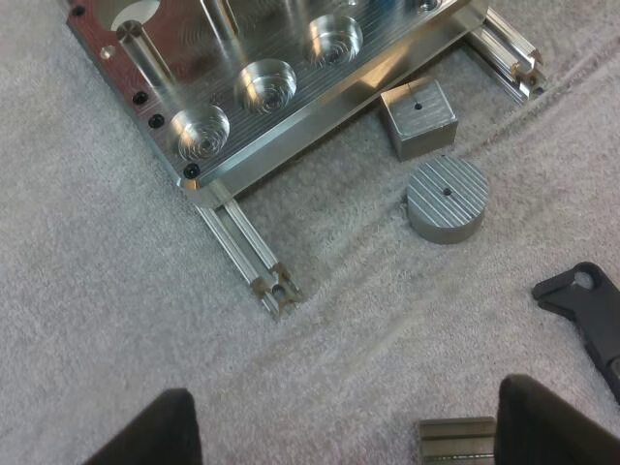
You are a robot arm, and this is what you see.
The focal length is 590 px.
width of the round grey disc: 4.8 centimeters
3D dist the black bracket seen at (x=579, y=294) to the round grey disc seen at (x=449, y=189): 9.9 centimeters
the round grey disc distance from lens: 36.8 centimeters
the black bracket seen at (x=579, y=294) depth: 35.2 centimeters
